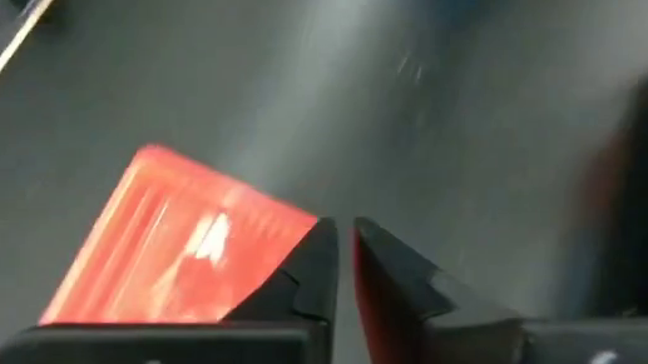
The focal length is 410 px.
closer to camera (point (337, 164) vs point (335, 242))	point (335, 242)
straight-line distance point (434, 125) to point (580, 85)	13.2 centimetres
closest to lens, point (580, 85) or point (159, 270)	point (159, 270)
depth to point (218, 19)	28.5 centimetres
point (59, 95) distance from lens	26.1 centimetres
point (59, 95) → point (337, 164) length	19.0 centimetres
camera range to point (434, 125)	30.0 centimetres
